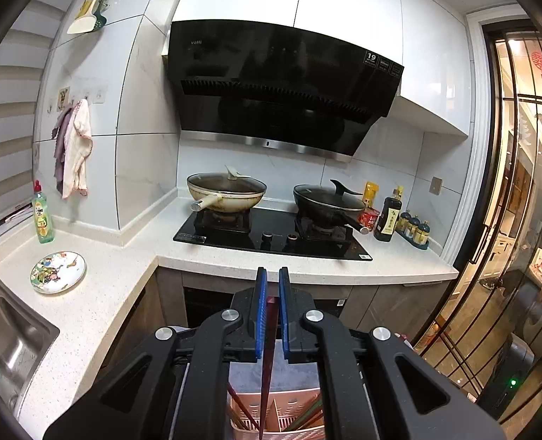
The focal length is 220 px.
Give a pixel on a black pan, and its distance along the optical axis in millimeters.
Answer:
(328,199), 819 millimeters

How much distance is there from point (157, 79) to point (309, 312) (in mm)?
884

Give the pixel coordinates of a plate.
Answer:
(58, 271)

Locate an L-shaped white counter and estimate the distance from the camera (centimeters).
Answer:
[395, 266], 77.1 centimeters

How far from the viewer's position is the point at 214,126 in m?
0.938

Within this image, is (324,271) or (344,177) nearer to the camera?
(324,271)

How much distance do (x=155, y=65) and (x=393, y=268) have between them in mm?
1189

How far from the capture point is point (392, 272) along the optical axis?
0.726m

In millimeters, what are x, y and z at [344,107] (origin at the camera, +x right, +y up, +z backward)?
(312, 476, -795)

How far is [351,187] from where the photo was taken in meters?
1.188

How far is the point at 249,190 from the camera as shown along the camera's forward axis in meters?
0.794

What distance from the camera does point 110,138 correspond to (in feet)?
1.545

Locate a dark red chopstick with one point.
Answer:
(267, 368)

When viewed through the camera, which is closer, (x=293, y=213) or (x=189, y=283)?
(x=189, y=283)

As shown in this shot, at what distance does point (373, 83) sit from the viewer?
0.637m

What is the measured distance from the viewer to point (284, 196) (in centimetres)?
118.3

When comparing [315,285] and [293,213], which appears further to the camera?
[293,213]

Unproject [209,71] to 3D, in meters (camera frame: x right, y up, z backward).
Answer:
(-0.227, 0.541, -0.631)

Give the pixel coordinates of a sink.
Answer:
(11, 344)

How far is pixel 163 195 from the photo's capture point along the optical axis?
3.119 ft

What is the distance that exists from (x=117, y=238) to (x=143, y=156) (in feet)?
1.031

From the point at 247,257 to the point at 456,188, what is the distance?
1.101m

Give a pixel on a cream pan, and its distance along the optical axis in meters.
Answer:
(226, 196), 0.724 meters
